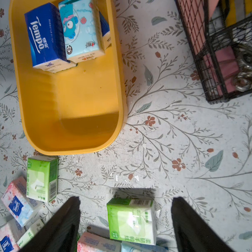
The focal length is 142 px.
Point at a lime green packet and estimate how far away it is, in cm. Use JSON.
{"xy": [131, 220], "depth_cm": 21.5}
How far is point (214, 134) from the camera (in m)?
0.21
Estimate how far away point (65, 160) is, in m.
0.28
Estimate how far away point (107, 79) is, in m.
0.24
